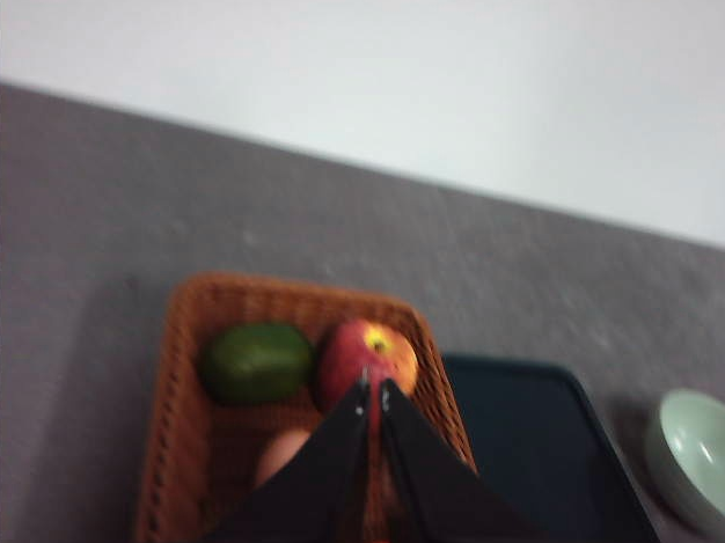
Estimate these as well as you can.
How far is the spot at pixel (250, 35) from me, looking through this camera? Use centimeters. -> 59.6 cm
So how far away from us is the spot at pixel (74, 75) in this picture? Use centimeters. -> 59.7 cm
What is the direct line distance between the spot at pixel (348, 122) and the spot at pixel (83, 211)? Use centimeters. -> 33.7 cm
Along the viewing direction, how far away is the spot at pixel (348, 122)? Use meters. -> 0.685 m
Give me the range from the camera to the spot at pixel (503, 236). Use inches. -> 28.3 in
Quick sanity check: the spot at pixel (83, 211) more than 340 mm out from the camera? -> yes
